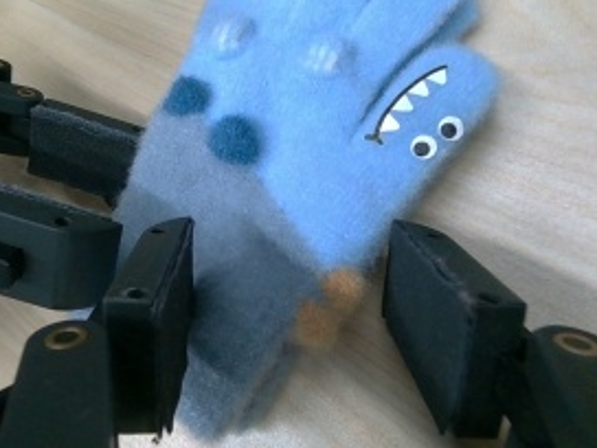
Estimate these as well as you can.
- estimated 3D distance, the surface at (x=187, y=227) to the glove located at (x=306, y=143): 4.1 centimetres
- nearest to cam (the surface at (x=124, y=359)|the surface at (x=393, y=262)): The surface at (x=124, y=359)
- depth to the glove located at (x=306, y=143): 11.8 centimetres
- the surface at (x=336, y=345) / the surface at (x=321, y=372) distance: 0.7 centimetres
- the surface at (x=341, y=64) or the surface at (x=187, y=227) in front: The surface at (x=187, y=227)
